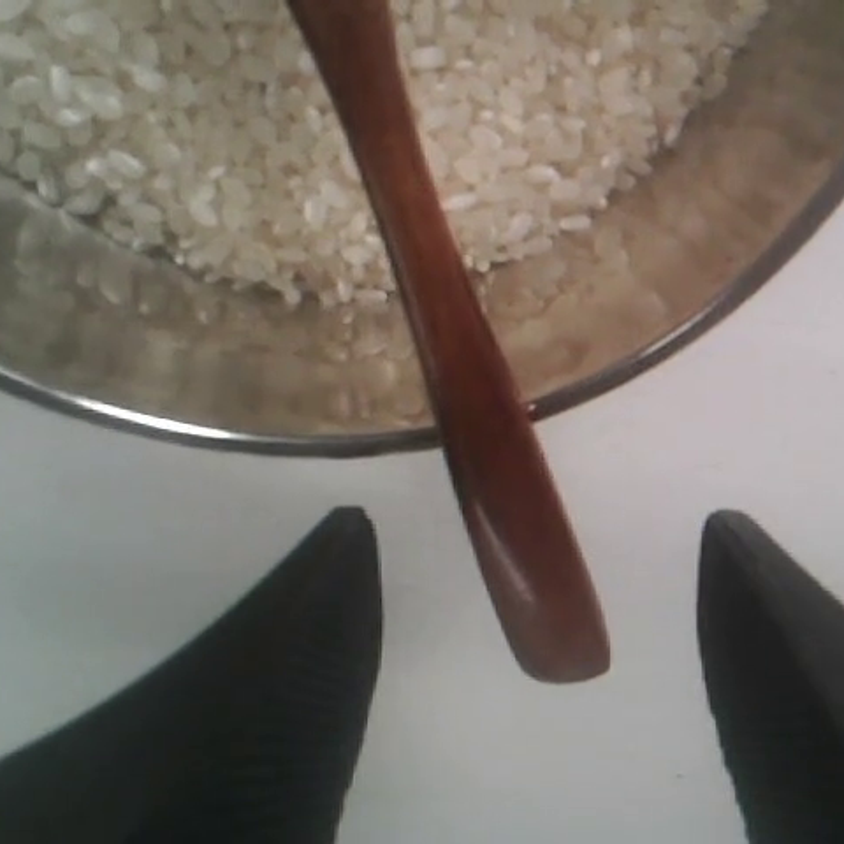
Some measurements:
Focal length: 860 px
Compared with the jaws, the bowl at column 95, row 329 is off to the left.
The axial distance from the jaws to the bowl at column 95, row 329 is 1.0 cm.
